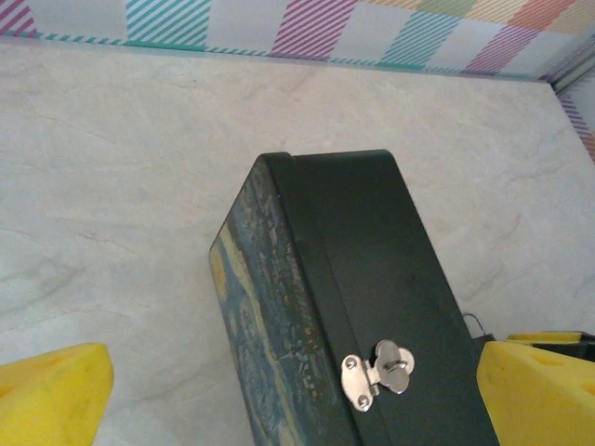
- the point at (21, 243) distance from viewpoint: 29.4 centimetres.
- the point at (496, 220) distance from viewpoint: 49.0 centimetres.
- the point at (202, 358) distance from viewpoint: 30.6 centimetres.
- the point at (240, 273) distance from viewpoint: 25.8 centimetres.
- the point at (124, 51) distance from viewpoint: 39.9 centimetres.
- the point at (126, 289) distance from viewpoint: 30.7 centimetres.
